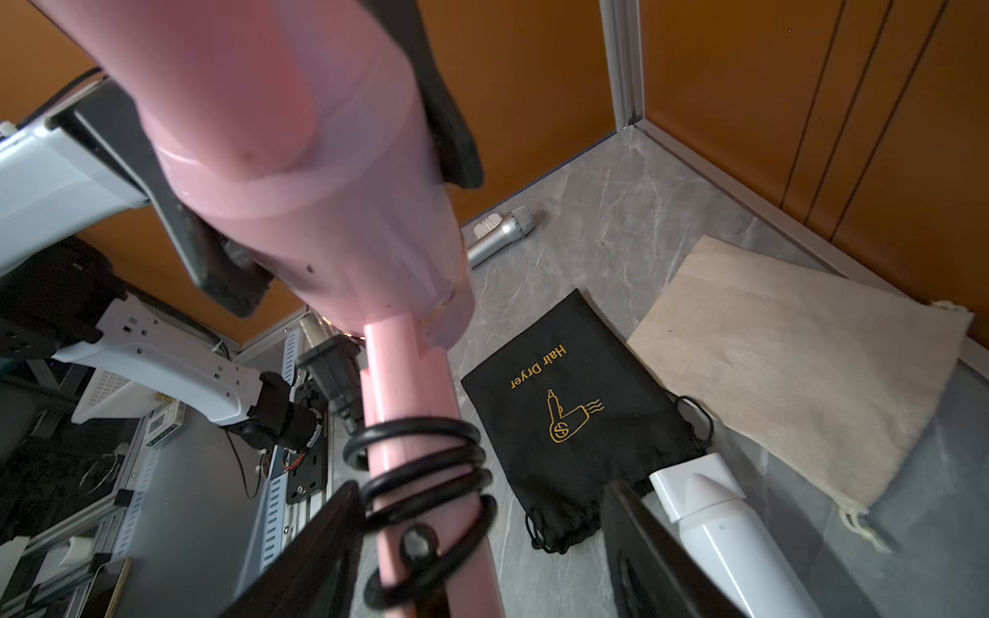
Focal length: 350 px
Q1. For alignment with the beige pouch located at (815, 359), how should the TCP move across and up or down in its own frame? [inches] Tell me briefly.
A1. Go 13.4 inches right and 4.8 inches down.

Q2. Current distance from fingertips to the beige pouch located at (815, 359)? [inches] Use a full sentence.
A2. The beige pouch located at (815, 359) is located 17.0 inches from the end effector's fingertips.

